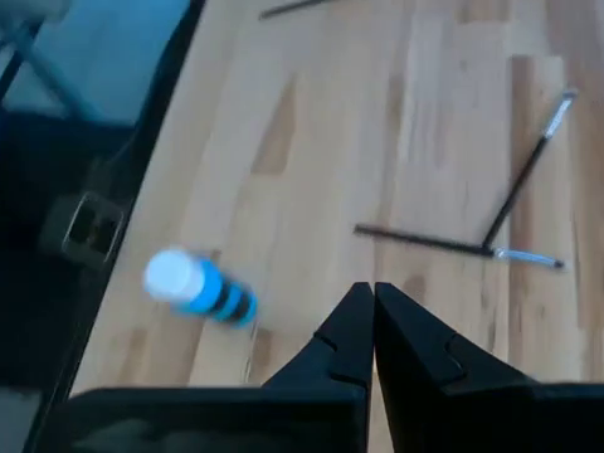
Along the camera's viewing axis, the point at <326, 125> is 36 centimeters out.
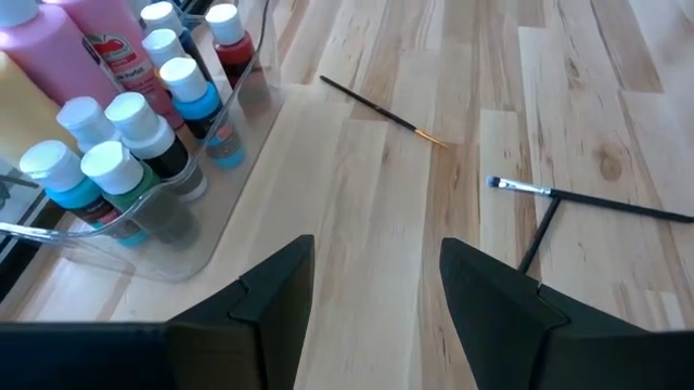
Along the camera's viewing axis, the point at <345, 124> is 35 centimeters out.
